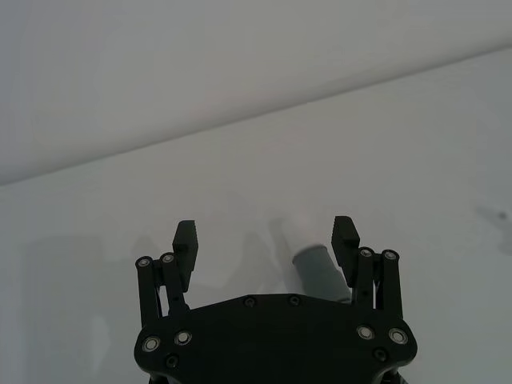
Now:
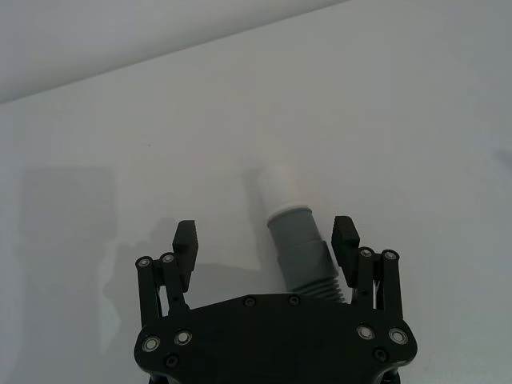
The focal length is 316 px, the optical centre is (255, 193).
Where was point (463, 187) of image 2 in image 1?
[452, 235]
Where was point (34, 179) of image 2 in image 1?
[111, 222]
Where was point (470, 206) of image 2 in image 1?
[459, 250]
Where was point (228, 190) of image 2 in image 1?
[260, 234]
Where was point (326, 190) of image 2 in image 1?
hidden
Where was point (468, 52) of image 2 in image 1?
[448, 128]
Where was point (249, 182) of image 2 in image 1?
[276, 228]
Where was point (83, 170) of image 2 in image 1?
[148, 215]
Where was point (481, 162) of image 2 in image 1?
[465, 215]
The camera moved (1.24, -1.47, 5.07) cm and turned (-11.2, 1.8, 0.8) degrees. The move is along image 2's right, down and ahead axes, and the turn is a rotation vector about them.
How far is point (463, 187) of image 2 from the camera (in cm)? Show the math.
In image 1: (452, 235)
Lens distortion: small
Without the rotation = (452, 235) rotated by (11.2, -1.8, -0.8) degrees = (437, 170)
Shift in x = 437 - 463 = -26 px
Pixels from centre = 437 - 255 = 182 px
Depth = (focal length * move right - pixels from centre * move ahead) / shift = (316 * 1.24 - 182 * 5.07) / (-26) = (391.84 - 922.74) / (-26) = -530.9 / (-26) = 20.4 cm
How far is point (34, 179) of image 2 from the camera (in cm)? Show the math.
In image 1: (111, 222)
Lens distortion: small
Without the rotation = (111, 222) rotated by (11.2, -1.8, -0.8) degrees = (99, 162)
Shift in x = 99 - 34 = 65 px
Pixels from centre = 99 - 255 = -156 px
Depth = (focal length * move right - pixels from centre * move ahead) / shift = (316 * 1.24 - (-156) * 5.07) / 65 = (391.84 - (-790.92)) / 65 = 1182.76 / 65 = 18.2 cm
